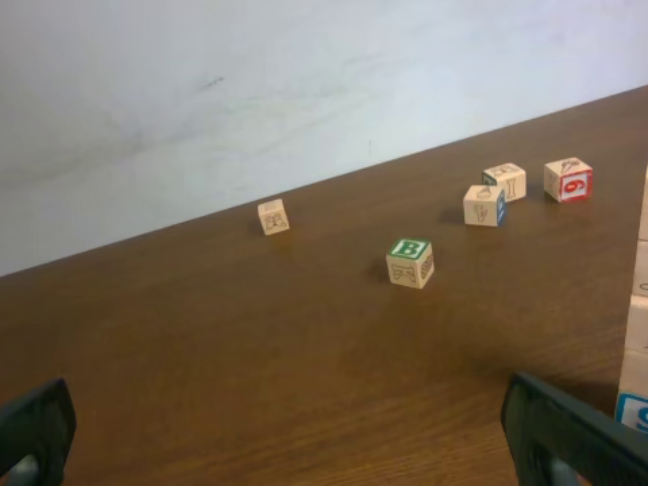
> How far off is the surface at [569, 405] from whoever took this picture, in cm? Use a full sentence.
The surface at [569, 405] is at a depth of 8 centimeters.
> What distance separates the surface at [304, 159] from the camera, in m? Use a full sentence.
The range from the camera to the surface at [304, 159] is 0.61 meters.
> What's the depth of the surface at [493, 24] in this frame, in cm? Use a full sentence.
From the viewpoint of this photo, the surface at [493, 24] is 57 centimeters away.
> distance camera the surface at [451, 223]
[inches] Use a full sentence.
From the viewpoint of this photo, the surface at [451, 223] is 18 inches away.
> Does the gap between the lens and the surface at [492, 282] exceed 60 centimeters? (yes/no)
no
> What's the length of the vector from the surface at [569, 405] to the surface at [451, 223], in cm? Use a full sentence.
In the real scene, the surface at [569, 405] and the surface at [451, 223] are separated by 40 centimeters, point to point.
